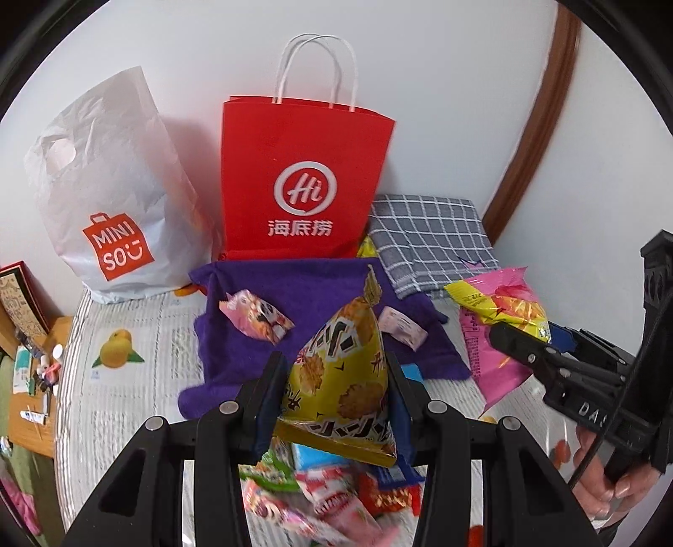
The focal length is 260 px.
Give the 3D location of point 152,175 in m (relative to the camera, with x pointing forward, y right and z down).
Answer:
(0.212, -0.197, -0.128)

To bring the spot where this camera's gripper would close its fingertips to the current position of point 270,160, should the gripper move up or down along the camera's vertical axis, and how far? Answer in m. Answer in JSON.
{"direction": "up", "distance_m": 0.196}

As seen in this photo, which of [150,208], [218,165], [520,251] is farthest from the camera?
[520,251]

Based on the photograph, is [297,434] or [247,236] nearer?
[297,434]

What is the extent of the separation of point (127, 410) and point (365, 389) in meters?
0.30

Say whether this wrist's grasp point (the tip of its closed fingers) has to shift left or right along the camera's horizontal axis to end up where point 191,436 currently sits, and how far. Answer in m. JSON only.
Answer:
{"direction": "left", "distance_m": 0.044}

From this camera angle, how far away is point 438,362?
318mm

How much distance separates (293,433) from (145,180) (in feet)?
0.93

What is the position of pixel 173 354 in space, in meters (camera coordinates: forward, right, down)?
(0.281, -0.203, 0.081)

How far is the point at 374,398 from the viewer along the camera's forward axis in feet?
0.28

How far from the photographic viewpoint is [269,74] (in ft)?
0.88

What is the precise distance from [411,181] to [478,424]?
53.1cm

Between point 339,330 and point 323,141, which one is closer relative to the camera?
point 339,330

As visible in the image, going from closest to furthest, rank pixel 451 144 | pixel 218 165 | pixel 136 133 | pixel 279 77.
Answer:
pixel 136 133 < pixel 279 77 < pixel 218 165 < pixel 451 144

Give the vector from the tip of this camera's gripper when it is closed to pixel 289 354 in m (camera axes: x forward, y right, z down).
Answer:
(0.192, -0.054, 0.045)

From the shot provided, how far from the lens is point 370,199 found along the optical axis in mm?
373

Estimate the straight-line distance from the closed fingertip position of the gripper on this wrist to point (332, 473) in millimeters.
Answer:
165

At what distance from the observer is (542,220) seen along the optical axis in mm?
492

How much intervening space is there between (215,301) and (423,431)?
0.31 metres

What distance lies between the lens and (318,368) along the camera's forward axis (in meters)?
0.09

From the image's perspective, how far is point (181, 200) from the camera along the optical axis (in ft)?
0.91

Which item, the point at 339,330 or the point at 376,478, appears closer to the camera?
the point at 339,330

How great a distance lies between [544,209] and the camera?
18.85 inches

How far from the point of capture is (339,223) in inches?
15.27

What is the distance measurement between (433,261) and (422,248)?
3.2 cm

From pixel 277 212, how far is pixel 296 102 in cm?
17.7

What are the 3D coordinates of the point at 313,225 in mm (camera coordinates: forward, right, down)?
(375, -27, -99)
